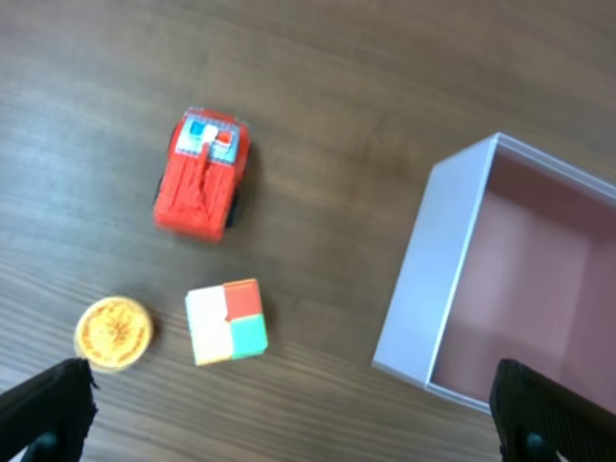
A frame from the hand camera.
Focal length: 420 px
Estimate depth: pixel (549,89). Reply in plain English. -> 44.2 cm or so.
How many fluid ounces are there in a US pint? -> There are 16 US fluid ounces in a US pint.
I need to know: is the multicolour cube near (227,322) over 40 cm from the camera? -> No
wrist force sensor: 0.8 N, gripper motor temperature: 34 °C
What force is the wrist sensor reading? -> The wrist force sensor reads 0.8 N.
Checking: how far is the round gold disc near (112,334) from my camera right now? Reply in plain English. -> It's roughly 29.6 cm from the lens.
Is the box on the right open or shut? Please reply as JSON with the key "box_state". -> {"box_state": "open"}
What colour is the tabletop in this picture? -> The tabletop is brown.
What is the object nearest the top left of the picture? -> It is a red toy car.
distance from the round gold disc near (112,334) to the multicolour cube near (227,322)? Reply in plain English. -> Roughly 8.6 cm.
